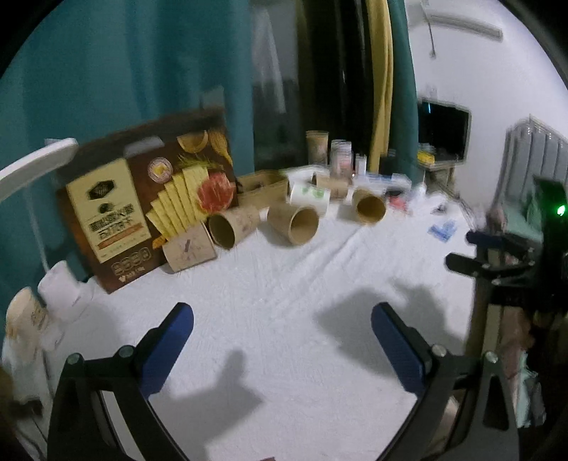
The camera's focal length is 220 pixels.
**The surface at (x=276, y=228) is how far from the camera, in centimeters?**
41.5 cm

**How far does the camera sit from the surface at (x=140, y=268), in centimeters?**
34.4 cm

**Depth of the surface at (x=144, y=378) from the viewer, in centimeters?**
5.7 cm

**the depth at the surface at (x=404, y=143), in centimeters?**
88.9 cm

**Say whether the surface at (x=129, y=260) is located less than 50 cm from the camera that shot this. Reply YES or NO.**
YES

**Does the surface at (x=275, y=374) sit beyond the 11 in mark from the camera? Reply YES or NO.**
NO

